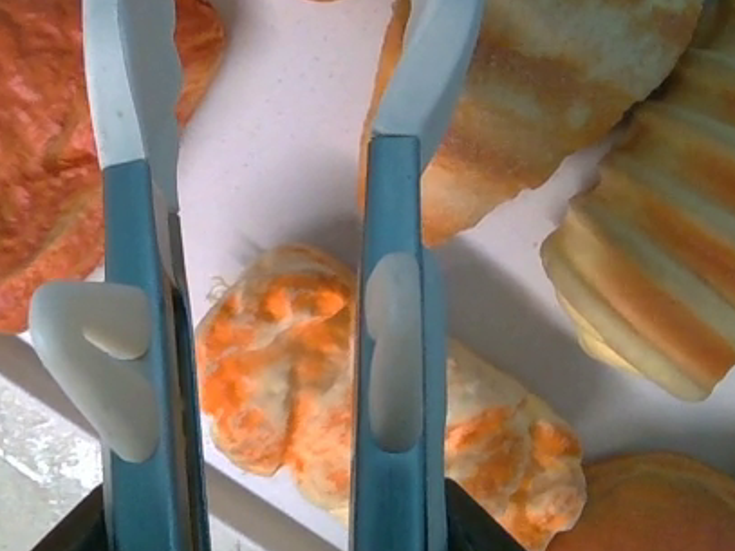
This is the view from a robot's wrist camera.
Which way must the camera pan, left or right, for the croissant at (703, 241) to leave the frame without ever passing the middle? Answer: Left.
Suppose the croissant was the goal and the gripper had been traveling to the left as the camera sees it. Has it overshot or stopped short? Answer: Overshot.
